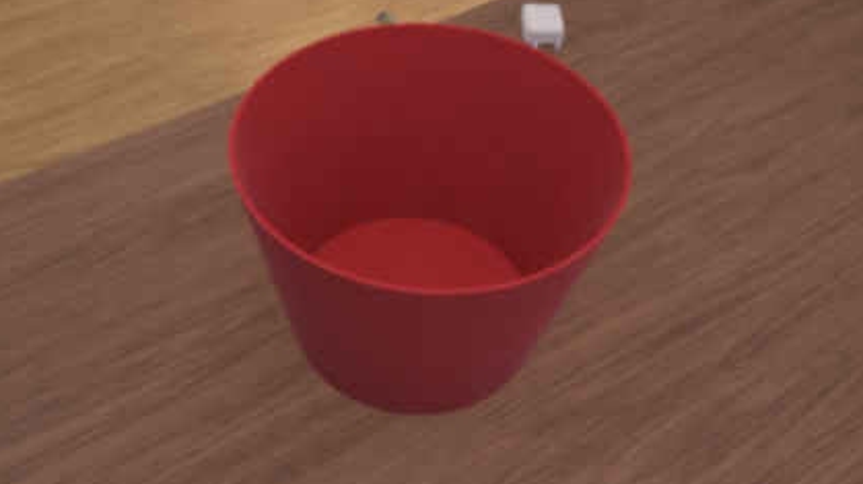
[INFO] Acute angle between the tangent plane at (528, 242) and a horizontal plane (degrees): 78
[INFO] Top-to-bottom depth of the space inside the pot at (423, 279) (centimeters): 14.4
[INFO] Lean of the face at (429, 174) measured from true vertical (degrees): 12
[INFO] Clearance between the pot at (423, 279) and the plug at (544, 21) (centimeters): 21.3
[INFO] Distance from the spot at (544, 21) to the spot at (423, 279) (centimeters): 30.5
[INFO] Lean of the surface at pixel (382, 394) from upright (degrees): 12
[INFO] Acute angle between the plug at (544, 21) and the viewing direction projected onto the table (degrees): 7
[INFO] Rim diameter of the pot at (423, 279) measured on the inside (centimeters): 21.1
